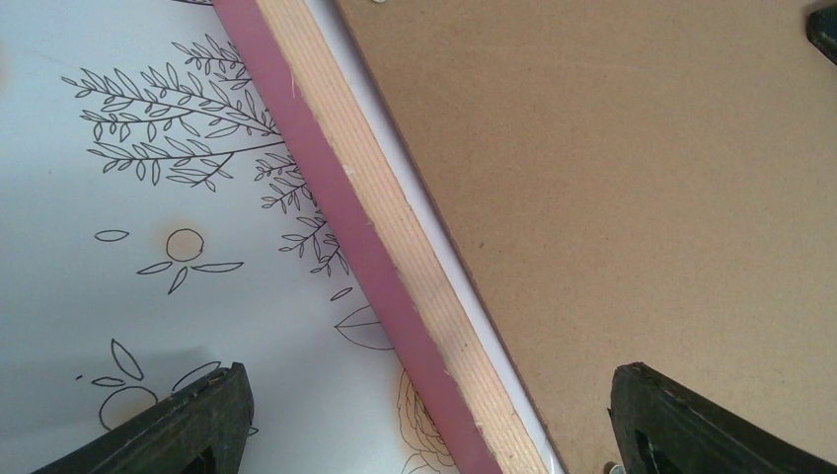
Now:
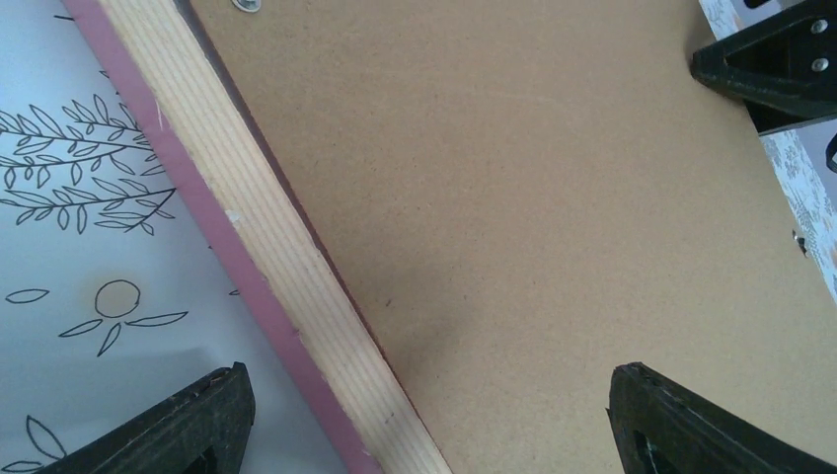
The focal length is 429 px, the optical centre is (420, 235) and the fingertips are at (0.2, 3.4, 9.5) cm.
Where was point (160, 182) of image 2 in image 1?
[221, 144]
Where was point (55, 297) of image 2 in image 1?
[134, 239]
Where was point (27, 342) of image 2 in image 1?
[112, 275]
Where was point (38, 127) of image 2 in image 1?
[121, 89]
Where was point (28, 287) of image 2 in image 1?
[112, 228]
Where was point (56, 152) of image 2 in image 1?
[135, 111]
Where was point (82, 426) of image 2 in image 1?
[156, 350]
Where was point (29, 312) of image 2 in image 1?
[113, 250]
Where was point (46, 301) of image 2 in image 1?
[127, 242]
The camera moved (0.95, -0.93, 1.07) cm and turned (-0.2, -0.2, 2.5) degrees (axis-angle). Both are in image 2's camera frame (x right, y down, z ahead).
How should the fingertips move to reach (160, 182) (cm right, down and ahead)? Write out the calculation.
In image 1: (221, 144)
Lens distortion: small
Corrected for the turn = (221, 144) rotated by (0.2, 0.2, -2.5) degrees = (219, 151)
Parallax in x = 219 - 160 = 59 px
Pixels from centre = 219 - 420 = -201 px
Depth = (focal length × move right - pixels from centre × move ahead) / parallax = (429 × 0.95 - (-201) × 1.07) / 59 = (407.55 - (-215.07)) / 59 = 622.62 / 59 = 10.6 cm
Right of the camera = (x - centre x) × depth / focal length = (160 - 420) × 10.6 / 429 = -6.4 cm
Down from the camera = (y - centre y) × depth / focal length = (182 - 235) × 10.6 / 429 = -1.3 cm
From the fingertips = (right, down, depth) - fingertips = (-6.4, -1.3, 10.6) - (0.2, 3.4, 9.5) = (-6.6, -4.7, 1.1) cm
Between the fingers? no
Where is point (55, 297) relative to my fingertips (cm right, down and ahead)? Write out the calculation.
In image 1: (134, 239)
Lens distortion: small
Corrected for the turn = (134, 239) rotated by (0.2, 0.2, -2.5) degrees = (137, 250)
Parallax in x = 137 - 55 = 82 px
Pixels from centre = 137 - 420 = -283 px
Depth = (focal length × move right - pixels from centre × move ahead) / parallax = (429 × 0.95 - (-283) × 1.07) / 82 = (407.55 - (-302.81)) / 82 = 710.36 / 82 = 8.7 cm
Right of the camera = (x - centre x) × depth / focal length = (55 - 420) × 8.7 / 429 = -7.4 cm
Down from the camera = (y - centre y) × depth / focal length = (297 - 235) × 8.7 / 429 = 1.3 cm
From the fingertips = (right, down, depth) - fingertips = (-7.4, 1.3, 8.7) - (0.2, 3.4, 9.5) = (-7.6, -2.1, -0.8) cm
Between the fingers? no
